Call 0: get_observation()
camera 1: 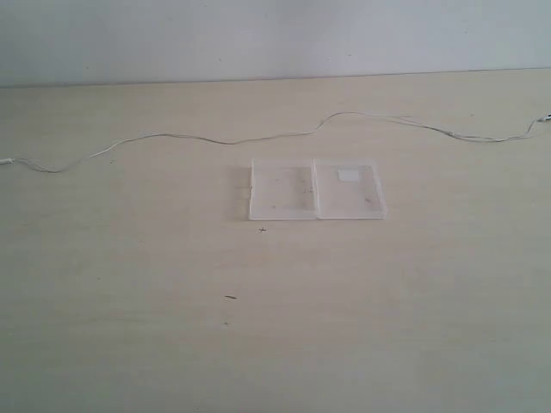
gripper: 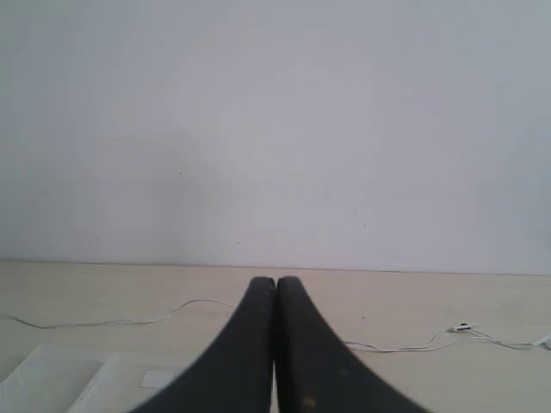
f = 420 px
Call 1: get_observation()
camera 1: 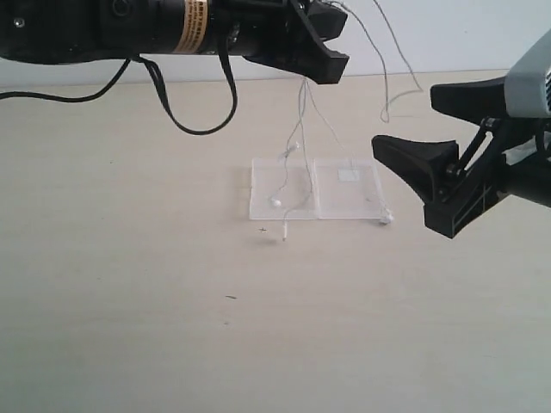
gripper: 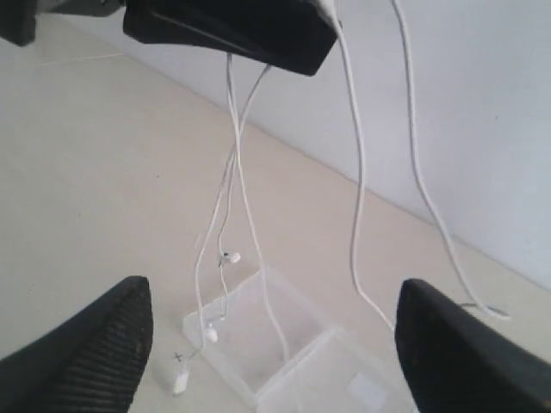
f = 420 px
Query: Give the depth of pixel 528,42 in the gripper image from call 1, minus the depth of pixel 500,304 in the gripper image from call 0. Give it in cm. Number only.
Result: -15.9
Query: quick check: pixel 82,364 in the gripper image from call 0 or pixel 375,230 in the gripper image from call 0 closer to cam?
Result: pixel 82,364 in the gripper image from call 0
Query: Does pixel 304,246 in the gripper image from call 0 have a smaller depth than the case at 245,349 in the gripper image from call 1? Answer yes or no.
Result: No
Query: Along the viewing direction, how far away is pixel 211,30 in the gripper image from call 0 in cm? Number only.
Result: 62.9
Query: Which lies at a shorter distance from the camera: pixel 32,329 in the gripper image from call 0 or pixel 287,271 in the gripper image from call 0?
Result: pixel 32,329 in the gripper image from call 0
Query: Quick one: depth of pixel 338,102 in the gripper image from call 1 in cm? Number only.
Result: 62.1
